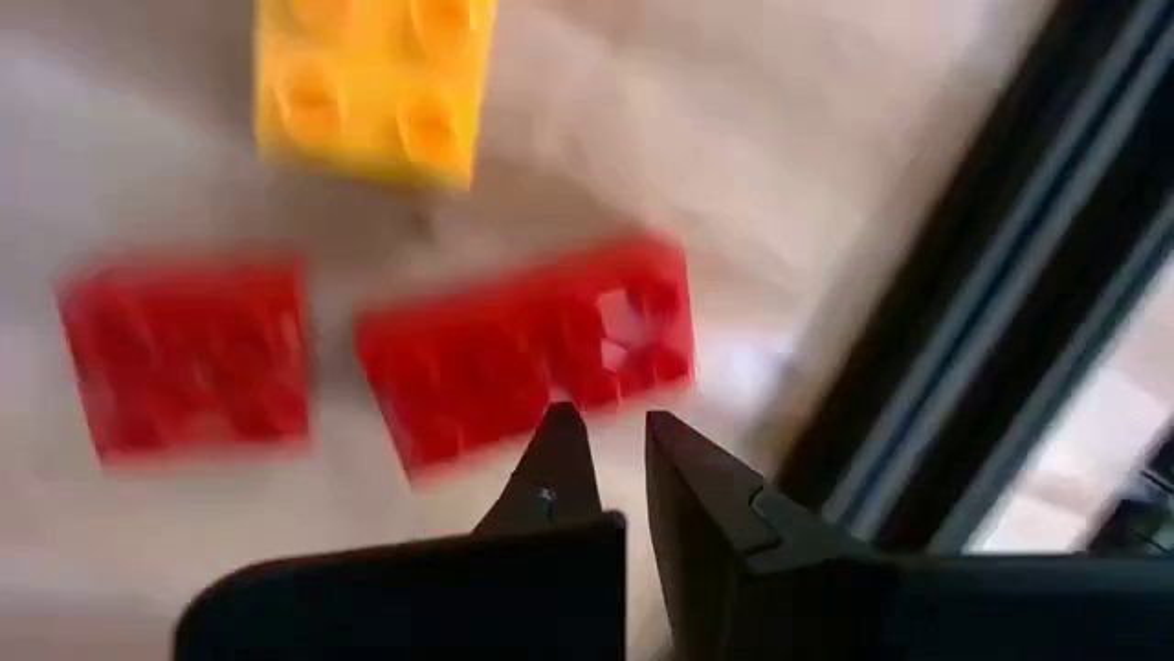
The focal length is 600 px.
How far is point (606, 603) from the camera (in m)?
0.043
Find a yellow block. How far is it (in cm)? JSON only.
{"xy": [376, 79], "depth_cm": 8.8}
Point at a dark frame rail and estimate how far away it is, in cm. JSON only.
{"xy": [1000, 276], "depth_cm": 15.9}
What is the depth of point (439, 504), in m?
0.143
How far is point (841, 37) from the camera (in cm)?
13.5
